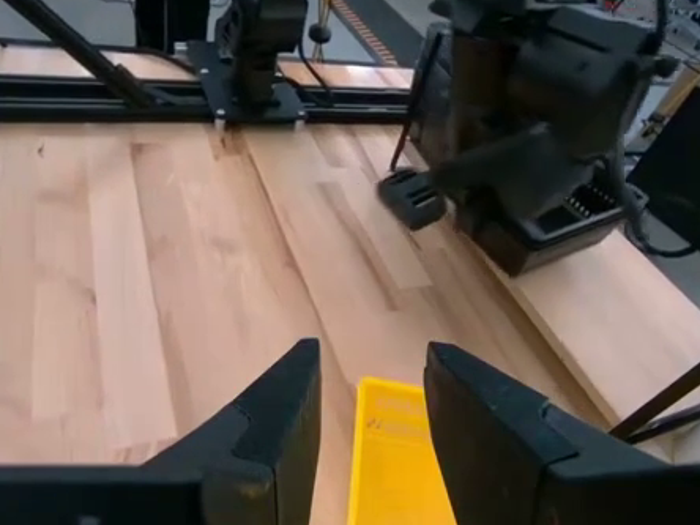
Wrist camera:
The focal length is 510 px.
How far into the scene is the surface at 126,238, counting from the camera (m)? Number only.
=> 0.482
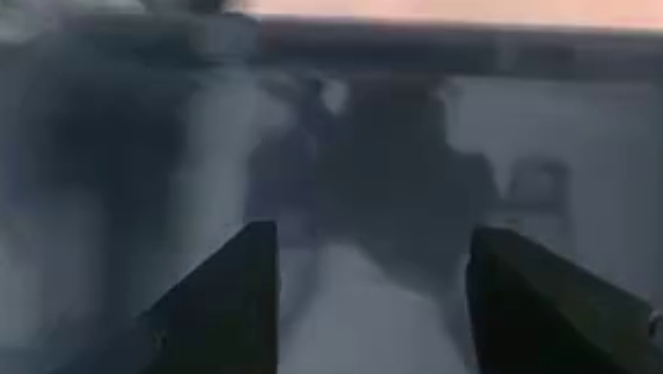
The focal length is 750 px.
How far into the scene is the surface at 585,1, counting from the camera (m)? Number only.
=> 0.234
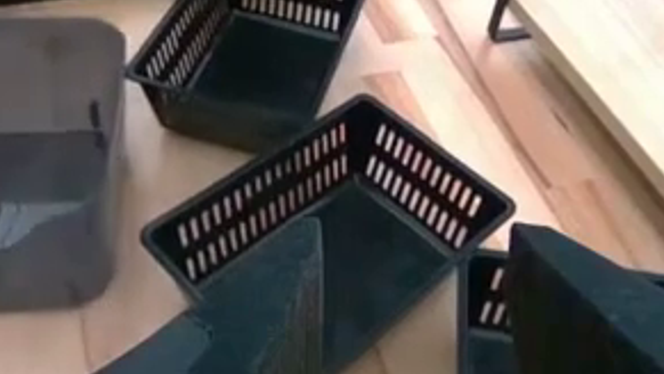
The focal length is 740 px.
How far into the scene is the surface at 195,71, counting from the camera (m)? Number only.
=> 0.501
